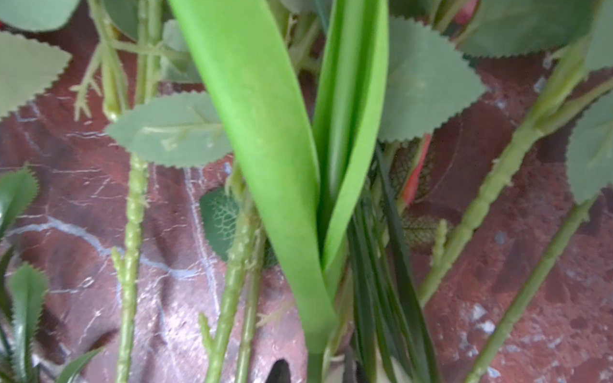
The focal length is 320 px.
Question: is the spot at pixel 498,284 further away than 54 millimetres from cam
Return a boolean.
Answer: true

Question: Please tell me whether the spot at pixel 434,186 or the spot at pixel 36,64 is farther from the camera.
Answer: spot at pixel 434,186

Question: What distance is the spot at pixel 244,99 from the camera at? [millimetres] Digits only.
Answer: 61

